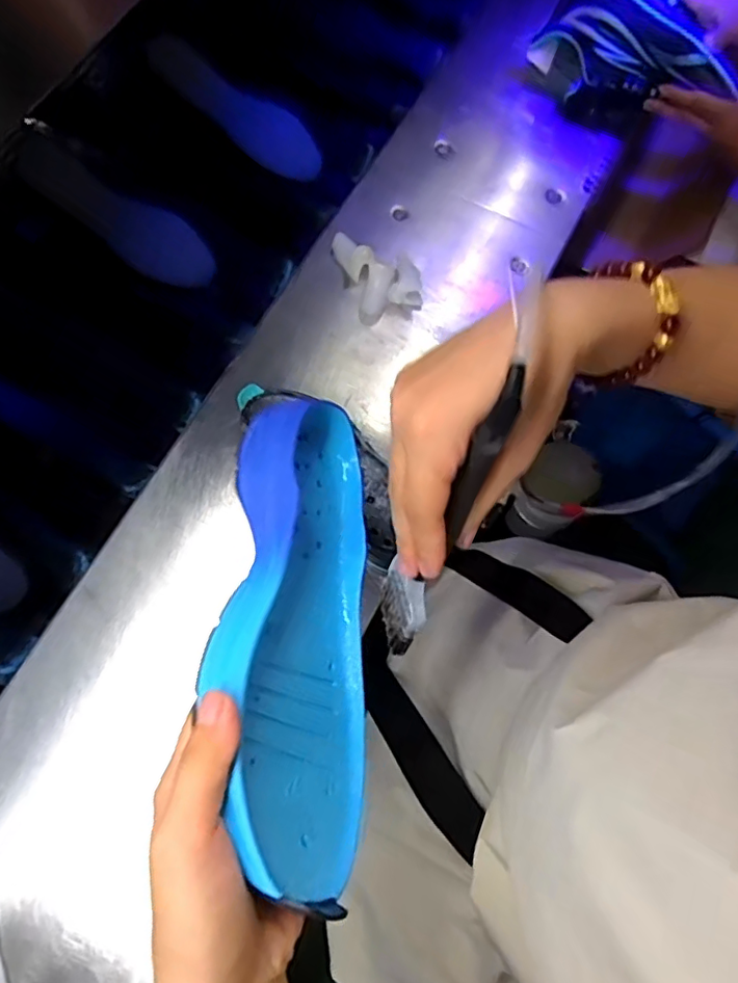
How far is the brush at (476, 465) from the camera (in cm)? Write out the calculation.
Edges: (542, 277), (385, 634)
True size parallel to the image plane ≈ 17.3 cm
Size in the image = sqrt((542 - 385)^2 + (634 - 277)^2) = 390 px
Focal length ≈ 590 px
Distance from the camera = focal length * true size / size in the image = 590 * 17.3 / 390 = 26.2 cm
